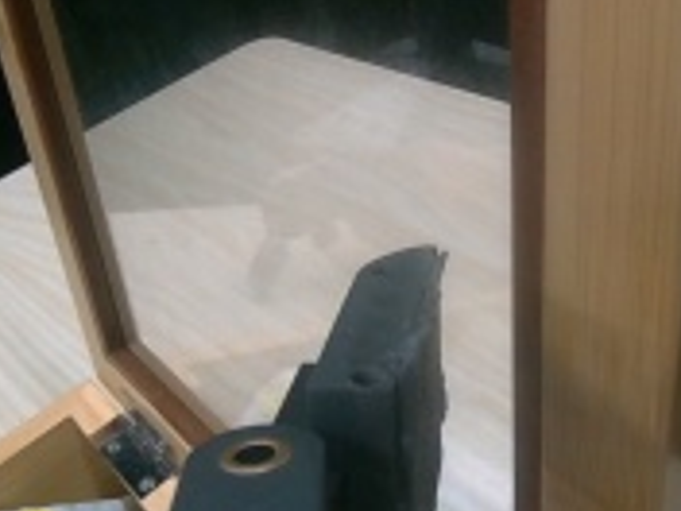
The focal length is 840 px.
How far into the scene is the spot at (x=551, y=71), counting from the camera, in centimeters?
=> 6.9 centimeters
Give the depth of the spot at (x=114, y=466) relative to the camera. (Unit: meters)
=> 0.275 meters
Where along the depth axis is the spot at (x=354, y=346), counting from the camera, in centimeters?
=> 8.1 centimeters
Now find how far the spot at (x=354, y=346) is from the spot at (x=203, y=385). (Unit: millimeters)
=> 171 millimeters
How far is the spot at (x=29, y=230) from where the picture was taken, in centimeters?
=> 56.4 centimeters
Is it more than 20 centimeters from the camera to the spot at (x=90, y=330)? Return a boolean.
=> true
